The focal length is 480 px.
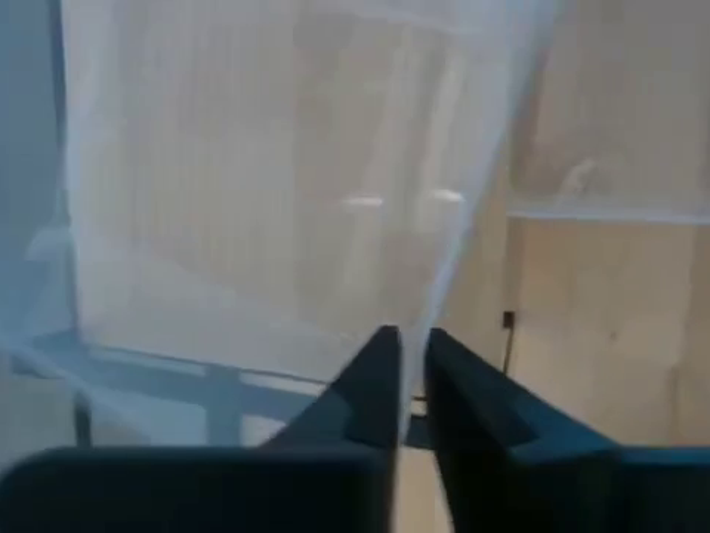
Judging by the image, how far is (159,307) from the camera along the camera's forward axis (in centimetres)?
23.6

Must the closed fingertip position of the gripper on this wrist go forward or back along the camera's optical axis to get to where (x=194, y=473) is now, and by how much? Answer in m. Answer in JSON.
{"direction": "back", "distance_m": 0.074}

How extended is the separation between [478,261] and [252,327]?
0.105 m

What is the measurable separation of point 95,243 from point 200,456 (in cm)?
24.1

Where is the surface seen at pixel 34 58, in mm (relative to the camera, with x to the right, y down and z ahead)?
(-161, -104, 243)

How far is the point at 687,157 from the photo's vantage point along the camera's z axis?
0.267 metres

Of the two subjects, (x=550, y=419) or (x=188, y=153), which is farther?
(x=188, y=153)

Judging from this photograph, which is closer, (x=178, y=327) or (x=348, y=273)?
(x=348, y=273)

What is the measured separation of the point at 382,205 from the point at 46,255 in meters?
0.187

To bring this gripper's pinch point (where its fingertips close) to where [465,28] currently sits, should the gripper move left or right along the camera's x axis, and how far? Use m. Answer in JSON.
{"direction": "right", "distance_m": 0.027}

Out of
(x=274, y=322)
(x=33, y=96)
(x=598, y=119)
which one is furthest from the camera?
(x=598, y=119)

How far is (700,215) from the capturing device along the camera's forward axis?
0.267 metres

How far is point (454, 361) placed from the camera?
0.280ft

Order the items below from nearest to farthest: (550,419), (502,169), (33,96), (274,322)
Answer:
1. (550,419)
2. (502,169)
3. (274,322)
4. (33,96)

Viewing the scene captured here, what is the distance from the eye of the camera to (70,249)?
0.819 ft

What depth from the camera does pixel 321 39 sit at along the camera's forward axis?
0.613 feet

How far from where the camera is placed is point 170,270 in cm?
23.0

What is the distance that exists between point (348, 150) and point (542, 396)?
0.214 meters

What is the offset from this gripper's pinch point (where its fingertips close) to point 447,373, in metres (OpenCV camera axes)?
(0.003, -0.002, -0.028)

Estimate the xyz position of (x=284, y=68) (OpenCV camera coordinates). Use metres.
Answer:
(-0.028, -0.080, 0.194)

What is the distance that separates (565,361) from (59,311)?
29.7 cm

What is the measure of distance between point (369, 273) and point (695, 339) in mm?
215

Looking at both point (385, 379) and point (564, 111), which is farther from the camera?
point (564, 111)

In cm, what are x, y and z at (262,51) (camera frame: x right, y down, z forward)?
(-3.8, -8.8, 19.7)

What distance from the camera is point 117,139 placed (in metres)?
0.231

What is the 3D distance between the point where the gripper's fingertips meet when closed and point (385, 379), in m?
0.032

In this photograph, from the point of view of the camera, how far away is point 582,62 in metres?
0.280
